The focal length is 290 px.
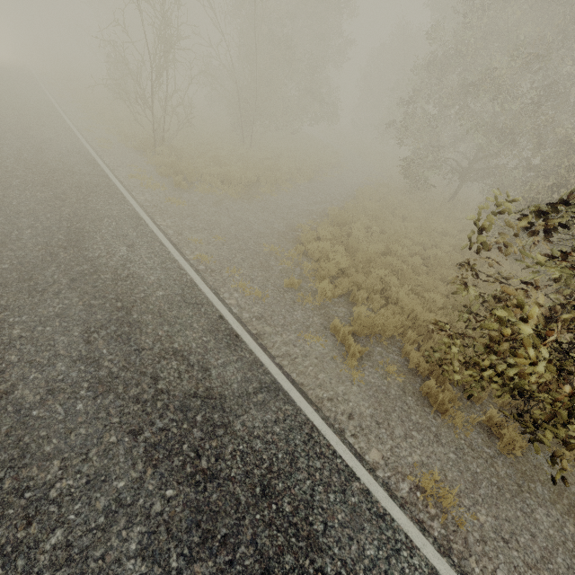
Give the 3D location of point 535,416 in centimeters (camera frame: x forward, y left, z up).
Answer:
(325, -281, -146)

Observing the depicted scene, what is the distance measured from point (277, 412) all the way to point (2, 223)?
7.42 meters

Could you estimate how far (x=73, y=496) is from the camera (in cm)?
300

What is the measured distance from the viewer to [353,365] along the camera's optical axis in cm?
556

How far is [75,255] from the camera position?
242 inches

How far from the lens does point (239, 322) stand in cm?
577

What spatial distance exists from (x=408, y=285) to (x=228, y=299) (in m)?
5.53

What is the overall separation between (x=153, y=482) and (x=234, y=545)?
1111mm

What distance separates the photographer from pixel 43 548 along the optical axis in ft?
8.71

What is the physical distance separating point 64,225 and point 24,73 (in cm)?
2744

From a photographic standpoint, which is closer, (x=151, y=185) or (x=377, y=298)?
(x=377, y=298)

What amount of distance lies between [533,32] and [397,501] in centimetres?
2016

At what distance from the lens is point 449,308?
8156mm

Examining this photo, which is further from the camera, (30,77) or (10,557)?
(30,77)

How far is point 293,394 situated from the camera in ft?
15.4

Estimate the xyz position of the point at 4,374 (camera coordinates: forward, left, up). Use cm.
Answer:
(384, 377, -116)

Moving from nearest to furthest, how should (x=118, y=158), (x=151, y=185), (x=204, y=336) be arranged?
(x=204, y=336), (x=151, y=185), (x=118, y=158)

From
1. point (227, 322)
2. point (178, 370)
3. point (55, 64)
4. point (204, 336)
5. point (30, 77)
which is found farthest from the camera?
point (55, 64)

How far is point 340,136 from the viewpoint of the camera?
33.5 meters

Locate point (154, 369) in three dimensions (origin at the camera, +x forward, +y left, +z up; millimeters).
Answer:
(4402, 2043, -1259)

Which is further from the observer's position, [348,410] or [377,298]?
[377,298]

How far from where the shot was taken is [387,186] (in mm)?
17469
